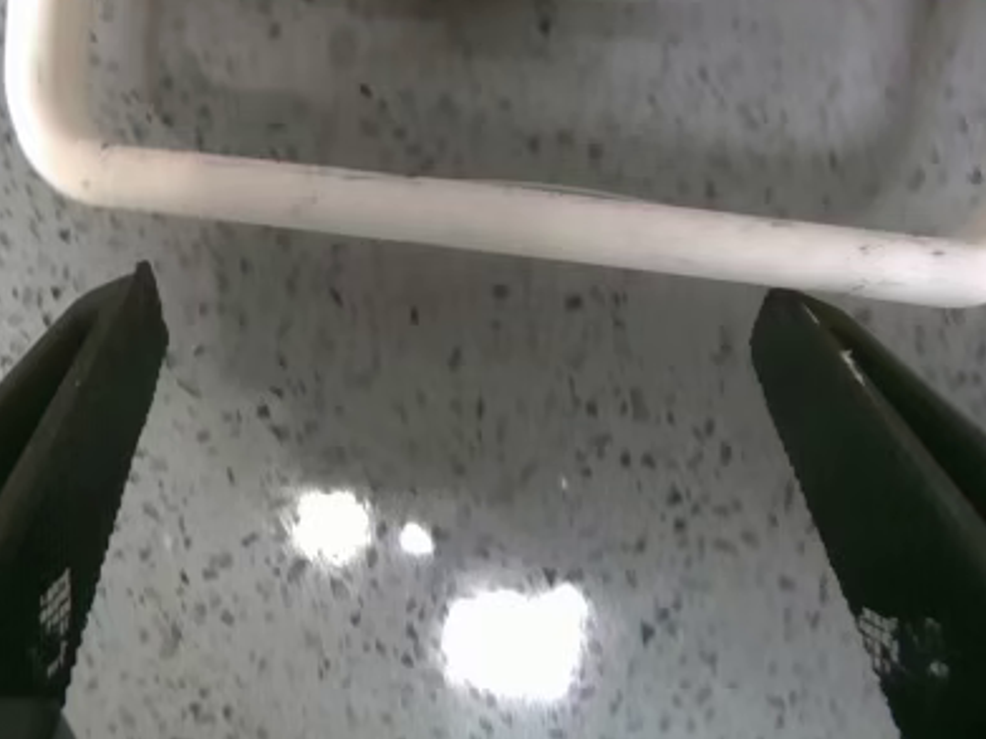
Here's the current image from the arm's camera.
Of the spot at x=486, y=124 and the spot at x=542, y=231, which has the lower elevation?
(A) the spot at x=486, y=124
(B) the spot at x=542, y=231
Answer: (A) the spot at x=486, y=124
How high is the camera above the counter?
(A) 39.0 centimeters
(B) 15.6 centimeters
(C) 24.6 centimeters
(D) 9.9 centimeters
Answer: (B) 15.6 centimeters
